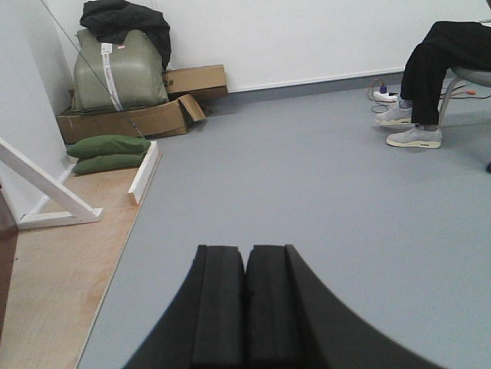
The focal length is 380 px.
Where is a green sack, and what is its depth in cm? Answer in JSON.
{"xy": [108, 144], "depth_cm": 228.2}
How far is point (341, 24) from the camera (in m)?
2.990
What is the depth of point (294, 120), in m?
2.772
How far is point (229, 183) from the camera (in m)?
2.055
